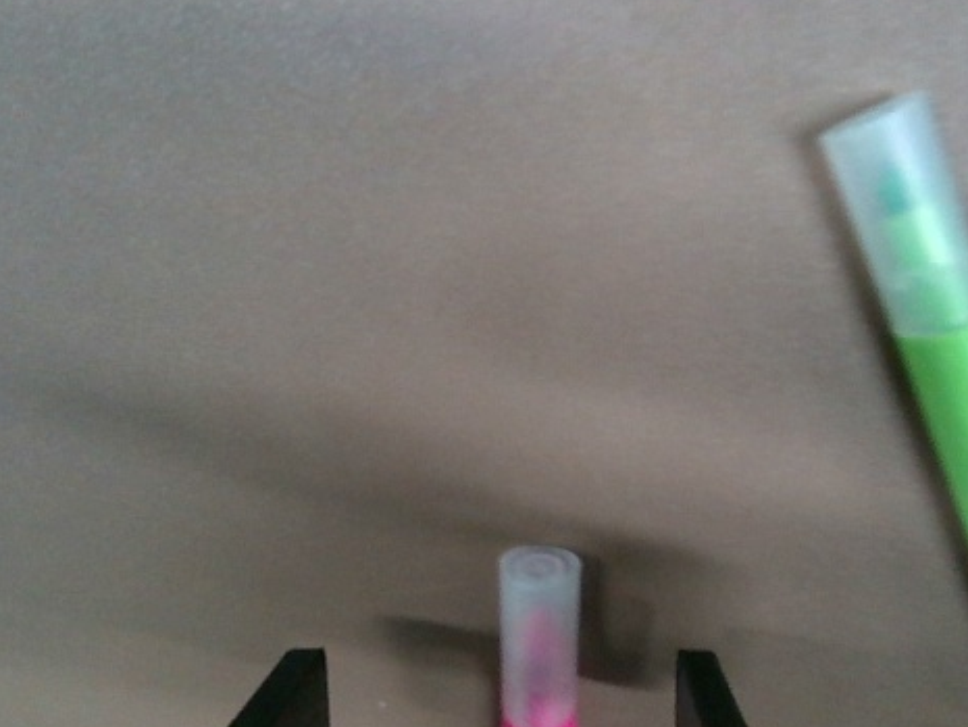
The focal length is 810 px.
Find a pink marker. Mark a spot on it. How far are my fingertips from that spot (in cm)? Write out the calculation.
Where the fingertips would meet: at (501, 718), depth ≈ 16.4 cm
Pink marker: at (538, 575), depth ≈ 15.7 cm
Forward = object depth - fingertip depth = 15.7 - 16.4 = -0.7 cm
Right of the fingertips ≈ 0.8 cm
Down from the fingertips ≈ -3.1 cm
Straight-line distance = √(forward² + right² + down²) = √((-0.7)² + 0.8² + (-3.1)²) = 3.3 cm
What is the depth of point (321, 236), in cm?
14.1
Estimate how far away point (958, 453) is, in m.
0.14
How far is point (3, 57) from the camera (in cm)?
13.5
